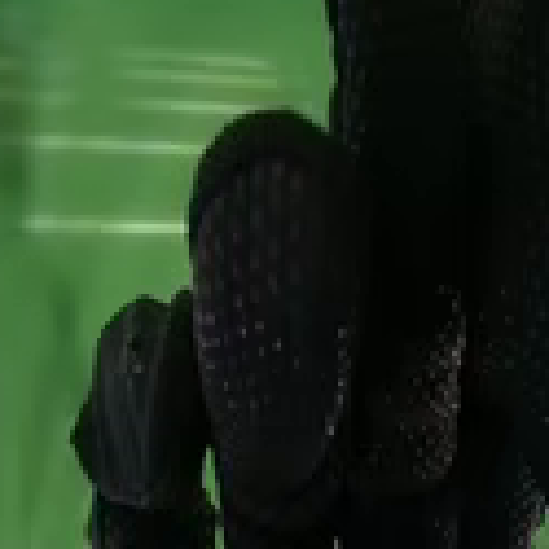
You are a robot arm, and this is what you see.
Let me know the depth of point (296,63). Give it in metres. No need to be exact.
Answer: ~1.20 metres
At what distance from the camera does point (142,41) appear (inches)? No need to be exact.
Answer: ~45 inches
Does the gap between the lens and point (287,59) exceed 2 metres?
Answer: nope
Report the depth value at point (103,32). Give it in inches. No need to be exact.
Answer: ~45 inches
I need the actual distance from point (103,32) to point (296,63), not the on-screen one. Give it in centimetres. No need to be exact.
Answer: ~43 centimetres
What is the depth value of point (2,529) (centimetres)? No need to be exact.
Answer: ~133 centimetres
